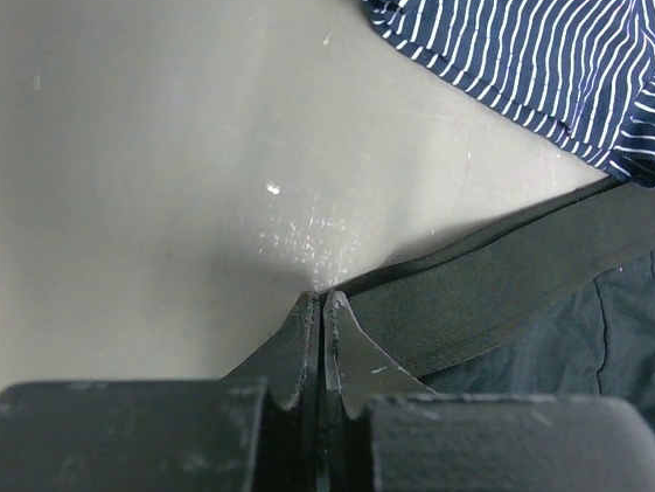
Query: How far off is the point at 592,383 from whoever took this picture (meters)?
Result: 0.236 m
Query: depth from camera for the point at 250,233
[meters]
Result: 0.143 m
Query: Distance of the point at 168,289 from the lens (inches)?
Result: 5.3 in
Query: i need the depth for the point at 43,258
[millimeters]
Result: 118 mm
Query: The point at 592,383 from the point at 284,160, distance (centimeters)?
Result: 20.2 cm
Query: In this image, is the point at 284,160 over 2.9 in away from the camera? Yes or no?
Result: yes
